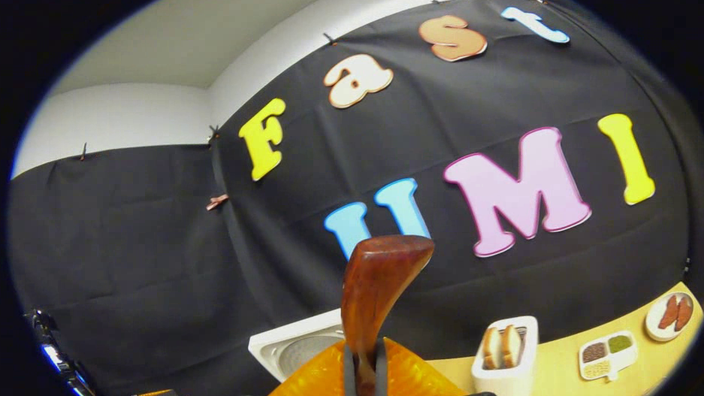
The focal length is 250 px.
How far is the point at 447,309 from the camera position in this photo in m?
0.63

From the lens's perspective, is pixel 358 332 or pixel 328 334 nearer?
pixel 358 332

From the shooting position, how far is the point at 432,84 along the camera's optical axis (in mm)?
644

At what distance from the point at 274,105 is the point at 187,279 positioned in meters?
0.97

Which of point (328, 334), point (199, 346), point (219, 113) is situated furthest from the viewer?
point (219, 113)

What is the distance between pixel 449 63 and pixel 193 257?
4.540ft

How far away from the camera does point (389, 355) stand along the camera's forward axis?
95 millimetres

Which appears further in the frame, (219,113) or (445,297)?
(219,113)

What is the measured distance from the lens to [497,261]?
1.838 feet

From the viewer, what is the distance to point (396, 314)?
0.69 metres

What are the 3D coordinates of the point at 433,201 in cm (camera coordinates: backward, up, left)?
(-66.4, -0.6, -23.4)

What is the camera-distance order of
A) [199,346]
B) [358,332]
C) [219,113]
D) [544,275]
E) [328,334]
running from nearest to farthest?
[358,332] < [328,334] < [544,275] < [199,346] < [219,113]

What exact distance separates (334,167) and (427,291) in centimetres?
54.9

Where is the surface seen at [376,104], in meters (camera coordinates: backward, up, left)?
(-0.756, 0.359, -0.076)

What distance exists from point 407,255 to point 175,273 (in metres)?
1.20

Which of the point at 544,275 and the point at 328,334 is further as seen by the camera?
the point at 544,275

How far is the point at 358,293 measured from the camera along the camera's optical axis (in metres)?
0.09

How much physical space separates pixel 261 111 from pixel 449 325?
1.17 meters

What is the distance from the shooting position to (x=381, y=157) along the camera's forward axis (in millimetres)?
749

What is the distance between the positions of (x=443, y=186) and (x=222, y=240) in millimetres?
898

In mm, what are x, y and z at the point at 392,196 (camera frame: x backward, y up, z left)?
(-725, 6, -123)

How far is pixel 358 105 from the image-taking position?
785 mm

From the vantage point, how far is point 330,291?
30.92 inches
